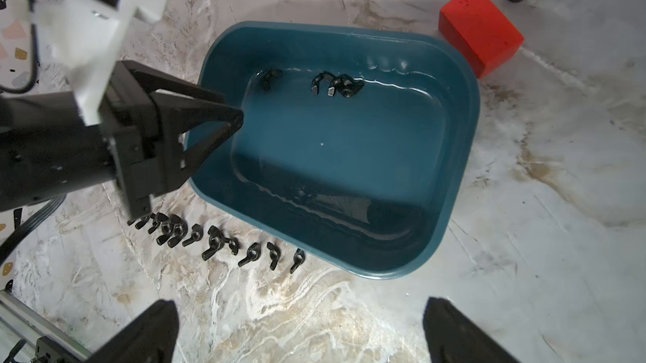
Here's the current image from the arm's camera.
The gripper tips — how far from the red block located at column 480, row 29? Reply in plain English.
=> The gap between the jaw tips and the red block located at column 480, row 29 is about 8.7 inches.
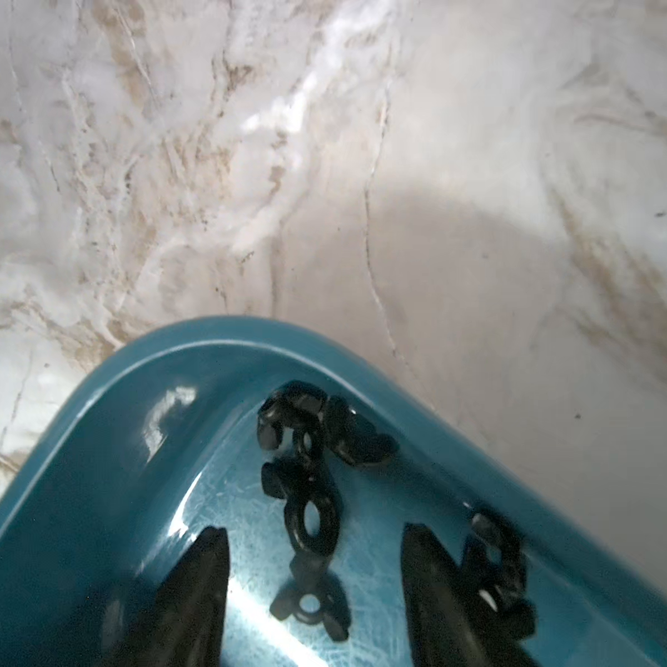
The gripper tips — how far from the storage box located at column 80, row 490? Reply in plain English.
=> The gap between the jaw tips and the storage box located at column 80, row 490 is about 2.4 inches.
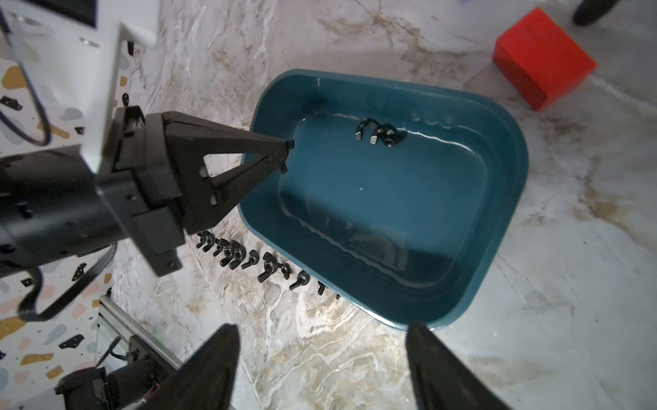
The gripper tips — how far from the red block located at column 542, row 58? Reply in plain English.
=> The gap between the jaw tips and the red block located at column 542, row 58 is about 8.8 inches.
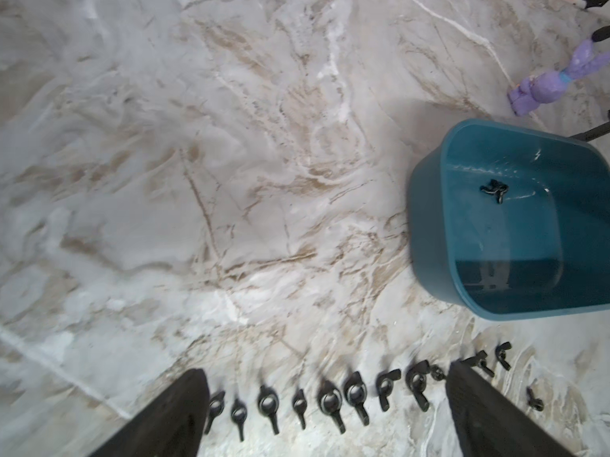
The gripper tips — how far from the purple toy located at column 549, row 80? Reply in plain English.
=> The gap between the jaw tips and the purple toy located at column 549, row 80 is about 15.5 inches.
